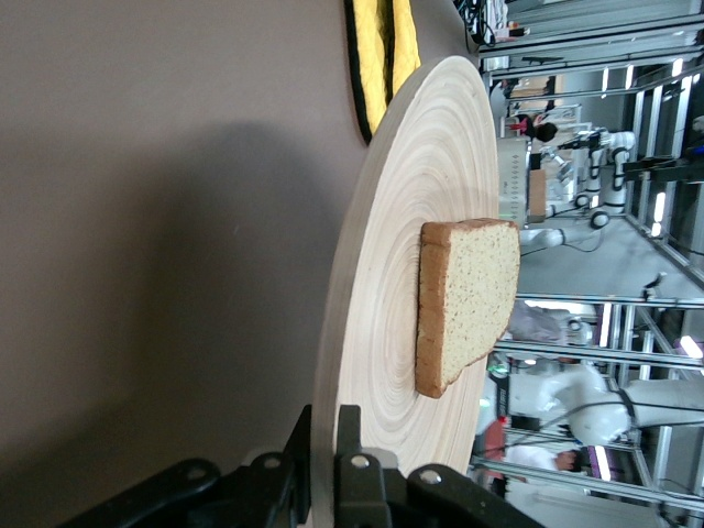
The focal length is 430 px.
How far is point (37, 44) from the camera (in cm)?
14.8
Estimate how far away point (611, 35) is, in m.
1.377
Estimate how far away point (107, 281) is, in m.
0.175
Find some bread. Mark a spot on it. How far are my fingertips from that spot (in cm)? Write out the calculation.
Where the fingertips would meet: pixel (328, 430), depth ≈ 16.4 cm
Bread: pixel (470, 259), depth ≈ 27.8 cm
Forward = object depth - fingertip depth = 27.8 - 16.4 = 11.4 cm
Right of the fingertips ≈ 8.5 cm
Down from the fingertips ≈ -6.9 cm
Straight-line distance = sqrt(forward^2 + right^2 + down^2) = sqrt(11.4^2 + 8.5^2 + (-6.9)^2) = 15.8 cm
